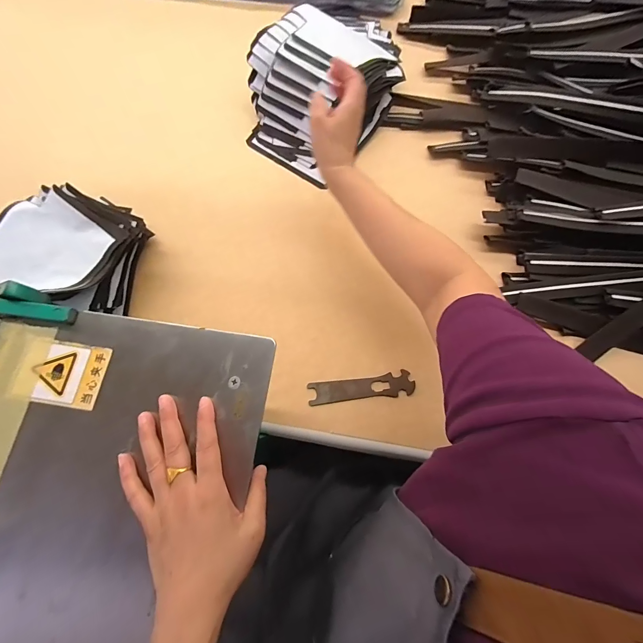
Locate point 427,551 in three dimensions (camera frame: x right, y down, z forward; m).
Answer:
(0.070, 0.152, 0.217)

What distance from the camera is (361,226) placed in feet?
1.369

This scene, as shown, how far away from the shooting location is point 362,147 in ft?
1.861

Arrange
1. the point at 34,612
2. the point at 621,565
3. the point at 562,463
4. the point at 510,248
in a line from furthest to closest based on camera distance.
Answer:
1. the point at 510,248
2. the point at 34,612
3. the point at 562,463
4. the point at 621,565

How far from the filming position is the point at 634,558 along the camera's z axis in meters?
0.134

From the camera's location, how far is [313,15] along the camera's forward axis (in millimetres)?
530

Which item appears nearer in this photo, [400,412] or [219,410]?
[219,410]

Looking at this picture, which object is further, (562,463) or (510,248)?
(510,248)

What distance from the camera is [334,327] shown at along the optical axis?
1.576 feet

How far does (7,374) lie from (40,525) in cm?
14.7

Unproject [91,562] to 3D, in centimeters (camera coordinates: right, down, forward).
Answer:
(-19.8, 20.8, 28.4)

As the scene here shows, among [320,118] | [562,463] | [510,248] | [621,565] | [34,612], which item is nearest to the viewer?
[621,565]

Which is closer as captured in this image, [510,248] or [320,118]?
[320,118]

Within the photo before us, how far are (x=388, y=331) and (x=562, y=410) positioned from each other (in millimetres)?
299

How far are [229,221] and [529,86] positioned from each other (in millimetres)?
560

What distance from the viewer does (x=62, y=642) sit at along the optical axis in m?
0.261

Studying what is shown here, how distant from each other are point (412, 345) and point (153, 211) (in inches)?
17.64

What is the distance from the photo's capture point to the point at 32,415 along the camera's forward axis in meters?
0.313

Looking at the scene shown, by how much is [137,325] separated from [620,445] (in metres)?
0.382

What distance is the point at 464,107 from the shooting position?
1.903ft

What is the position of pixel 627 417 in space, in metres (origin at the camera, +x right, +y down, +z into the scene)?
(0.155, 0.049, 0.167)

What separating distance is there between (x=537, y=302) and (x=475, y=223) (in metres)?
0.145

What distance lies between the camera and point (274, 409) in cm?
42.8
